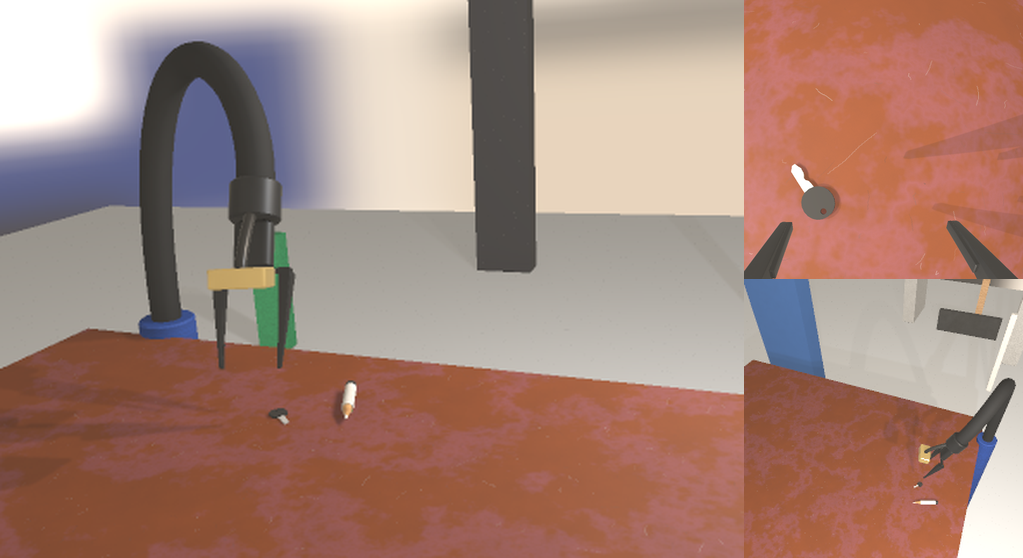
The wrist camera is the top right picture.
Question: Tell me the along-axis distance from the gripper's tips to the key. Reply in plain English.
Answer: Roughly 5.3cm ahead of the tips.

Question: Should the hand be moved left or right to match up with the key? Reply in plain English.
Answer: The answer is left.

